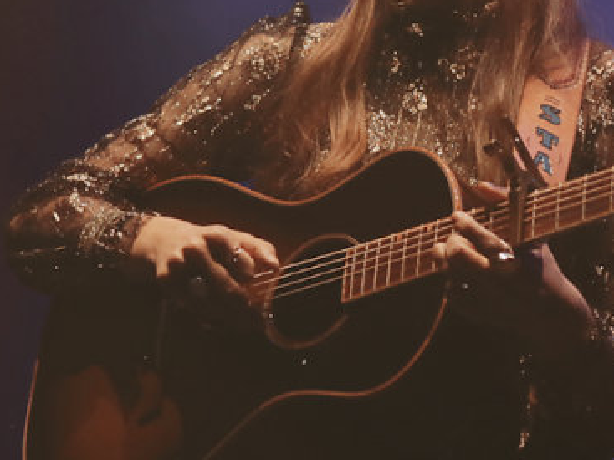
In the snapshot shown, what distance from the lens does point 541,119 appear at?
2.24 metres

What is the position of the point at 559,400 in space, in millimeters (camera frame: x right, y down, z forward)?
(408, 275, 1919)

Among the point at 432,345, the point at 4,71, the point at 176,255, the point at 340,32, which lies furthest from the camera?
the point at 4,71

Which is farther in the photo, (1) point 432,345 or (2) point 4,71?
(2) point 4,71

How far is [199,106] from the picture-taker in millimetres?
2623

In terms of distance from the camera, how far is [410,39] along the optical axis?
255 cm

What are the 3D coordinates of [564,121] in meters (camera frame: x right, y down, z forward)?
(0.49, -0.21, 2.24)

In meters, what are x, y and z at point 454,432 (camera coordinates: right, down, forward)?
(0.23, 0.32, 1.90)

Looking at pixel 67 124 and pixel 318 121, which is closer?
pixel 318 121

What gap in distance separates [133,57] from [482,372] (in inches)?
225

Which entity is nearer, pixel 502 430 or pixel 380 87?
pixel 502 430

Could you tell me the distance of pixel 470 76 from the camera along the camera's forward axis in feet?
7.88

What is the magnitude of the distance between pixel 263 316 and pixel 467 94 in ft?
2.07

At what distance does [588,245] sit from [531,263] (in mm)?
366

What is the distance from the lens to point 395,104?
2.43 metres

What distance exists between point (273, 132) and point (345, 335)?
2.31 feet

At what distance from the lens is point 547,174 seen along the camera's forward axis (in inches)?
83.9

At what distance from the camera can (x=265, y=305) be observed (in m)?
2.17

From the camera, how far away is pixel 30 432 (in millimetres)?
2386

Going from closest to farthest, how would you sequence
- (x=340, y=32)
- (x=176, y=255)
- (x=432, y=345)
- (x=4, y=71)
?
(x=432, y=345) → (x=176, y=255) → (x=340, y=32) → (x=4, y=71)

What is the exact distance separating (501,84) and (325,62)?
16.9 inches

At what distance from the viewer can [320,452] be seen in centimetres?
197

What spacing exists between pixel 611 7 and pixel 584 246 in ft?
17.9
